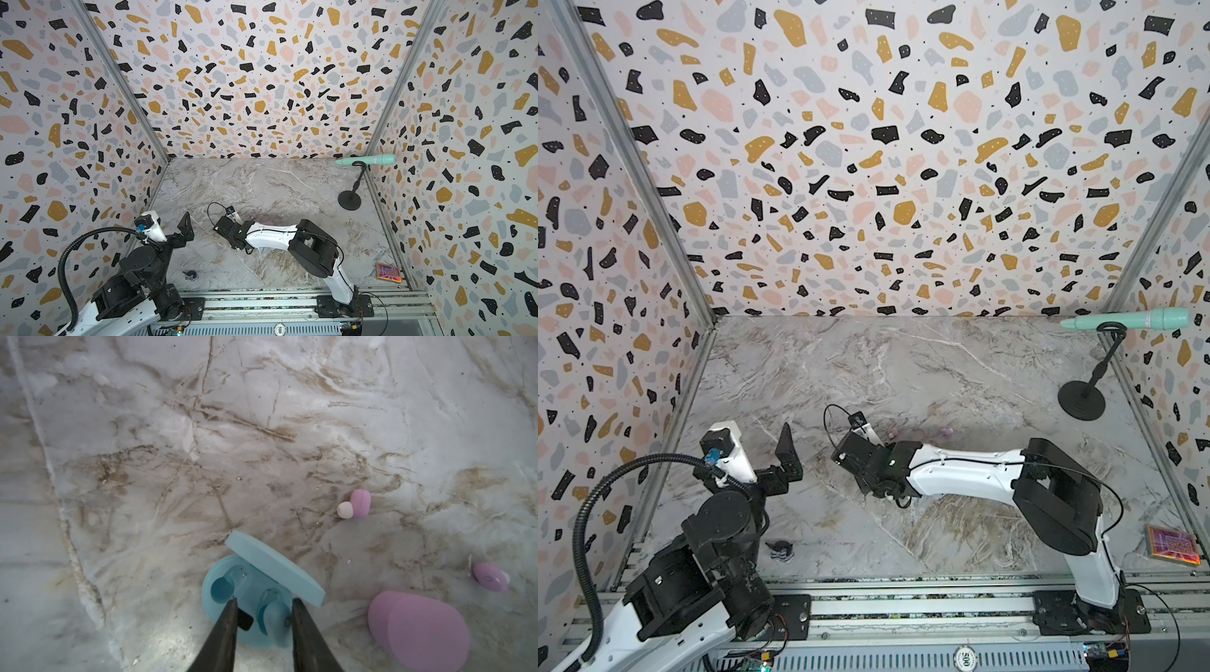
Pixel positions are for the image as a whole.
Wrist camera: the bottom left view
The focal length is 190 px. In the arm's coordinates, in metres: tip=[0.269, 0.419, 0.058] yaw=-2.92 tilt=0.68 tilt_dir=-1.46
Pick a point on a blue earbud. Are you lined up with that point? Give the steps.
Blue earbud: at (273, 619)
Where the gripper would land if lowered straight down: (259, 598)
Gap right in the picture ≈ 0.007 m
Gap up in the picture ≈ -0.006 m
Picture right, in the arm's axes = (cos(yaw), sin(yaw)) = (cos(-2.92), sin(-2.92)) = (-0.976, -0.220)
Picture up, in the arm's axes = (-sin(yaw), cos(yaw)) = (0.220, -0.976)
Move = gap right · picture right + gap up · picture up = 0.007 · (-0.976, -0.220) + (-0.006) · (0.220, -0.976) = (-0.008, 0.004) m
New position = tip + move = (0.269, 0.419) + (-0.008, 0.004) = (0.261, 0.423) m
Distance to move = √((-0.008)² + 0.004²) = 0.009 m
Lined up (within 0.02 m)? 0.009 < 0.02, so yes
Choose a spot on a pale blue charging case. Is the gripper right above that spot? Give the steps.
Pale blue charging case: at (242, 598)
Where the gripper would land if lowered straight down: (259, 598)
Gap right in the picture ≈ -0.010 m
Gap up in the picture ≈ 0.000 m
Picture right, in the arm's axes = (cos(yaw), sin(yaw)) = (cos(-2.92), sin(-2.92)) = (-0.976, -0.220)
Picture up, in the arm's axes = (-sin(yaw), cos(yaw)) = (0.220, -0.976)
Move = gap right · picture right + gap up · picture up = -0.010 · (-0.976, -0.220) + 0.000 · (0.220, -0.976) = (0.010, 0.002) m
New position = tip + move = (0.269, 0.419) + (0.010, 0.002) = (0.279, 0.421) m
Distance to move = √(0.010² + 0.002²) = 0.010 m
Lined up (within 0.02 m)? 0.010 < 0.02, so yes
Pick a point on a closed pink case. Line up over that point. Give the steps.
Closed pink case: at (419, 630)
Where the gripper would land if lowered straight down: (259, 598)
Gap right in the picture ≈ 0.100 m
Gap up in the picture ≈ -0.019 m
Picture right, in the arm's axes = (cos(yaw), sin(yaw)) = (cos(-2.92), sin(-2.92)) = (-0.976, -0.220)
Picture up, in the arm's axes = (-sin(yaw), cos(yaw)) = (0.220, -0.976)
Move = gap right · picture right + gap up · picture up = 0.100 · (-0.976, -0.220) + (-0.019) · (0.220, -0.976) = (-0.102, -0.003) m
New position = tip + move = (0.269, 0.419) + (-0.102, -0.003) = (0.167, 0.416) m
Distance to move = √((-0.102)² + (-0.003)²) = 0.102 m
Already lined up (within 0.02 m)? 0.102 ≥ 0.02, so no
